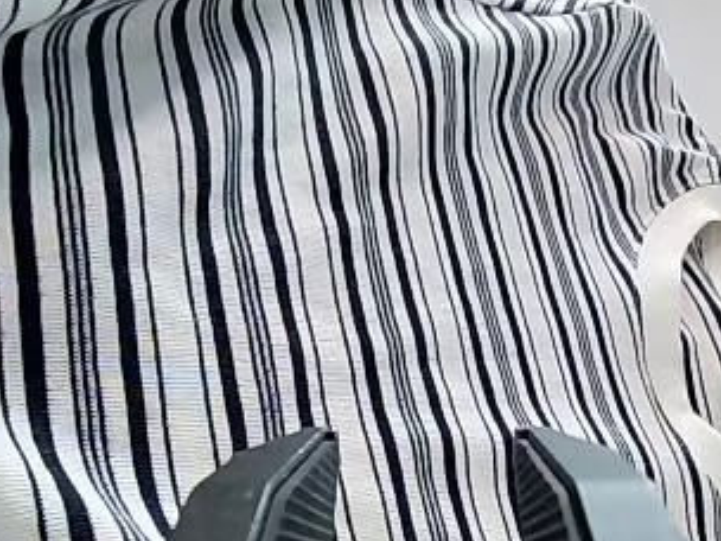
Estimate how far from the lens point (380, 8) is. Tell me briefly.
237mm.
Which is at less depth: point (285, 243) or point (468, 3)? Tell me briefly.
Point (285, 243).
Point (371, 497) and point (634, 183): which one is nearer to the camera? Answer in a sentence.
I'd say point (371, 497).
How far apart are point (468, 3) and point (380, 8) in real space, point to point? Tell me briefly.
Around 41mm.
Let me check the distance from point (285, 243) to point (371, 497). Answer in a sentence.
They're about 65mm apart.
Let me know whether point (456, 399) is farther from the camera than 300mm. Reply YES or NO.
NO
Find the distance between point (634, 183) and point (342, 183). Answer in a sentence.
It's about 128mm.
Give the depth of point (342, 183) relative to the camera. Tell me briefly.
About 200mm.
